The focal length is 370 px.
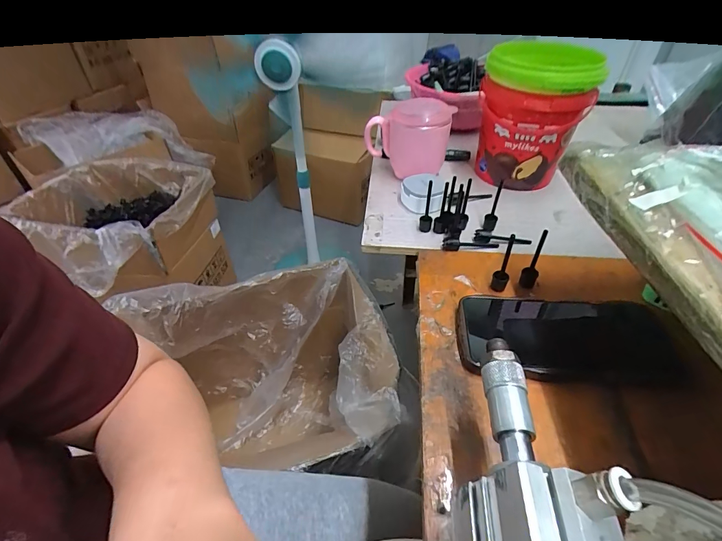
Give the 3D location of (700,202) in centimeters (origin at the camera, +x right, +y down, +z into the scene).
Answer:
(19.0, -3.8, 21.0)

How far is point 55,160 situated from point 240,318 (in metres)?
1.036

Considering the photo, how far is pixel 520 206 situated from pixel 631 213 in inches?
10.16

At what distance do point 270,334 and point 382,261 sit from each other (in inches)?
29.16

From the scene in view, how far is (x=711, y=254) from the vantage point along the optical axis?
187 mm

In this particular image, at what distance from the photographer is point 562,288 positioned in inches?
14.56

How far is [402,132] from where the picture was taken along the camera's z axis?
18.39 inches

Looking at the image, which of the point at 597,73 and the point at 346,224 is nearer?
the point at 597,73

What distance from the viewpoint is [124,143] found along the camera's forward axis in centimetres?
147.1

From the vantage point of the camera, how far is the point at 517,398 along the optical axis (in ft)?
0.672

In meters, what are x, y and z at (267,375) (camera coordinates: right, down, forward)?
(-0.239, 0.267, 0.950)

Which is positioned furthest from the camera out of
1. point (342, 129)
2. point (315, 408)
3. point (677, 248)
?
point (342, 129)

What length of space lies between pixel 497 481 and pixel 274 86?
0.944m

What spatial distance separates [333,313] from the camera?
901mm

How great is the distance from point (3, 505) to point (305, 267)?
0.635 metres

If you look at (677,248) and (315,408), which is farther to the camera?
(315,408)

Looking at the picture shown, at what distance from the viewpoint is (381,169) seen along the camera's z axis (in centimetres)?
55.0

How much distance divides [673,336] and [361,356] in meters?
0.459

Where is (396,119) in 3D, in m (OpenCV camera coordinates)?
(0.044, -0.188, 0.468)

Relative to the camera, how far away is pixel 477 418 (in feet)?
0.890

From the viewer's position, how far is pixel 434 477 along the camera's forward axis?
24.2cm

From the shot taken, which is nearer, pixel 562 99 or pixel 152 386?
pixel 152 386

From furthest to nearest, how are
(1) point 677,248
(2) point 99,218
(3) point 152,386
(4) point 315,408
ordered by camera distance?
(2) point 99,218
(4) point 315,408
(3) point 152,386
(1) point 677,248
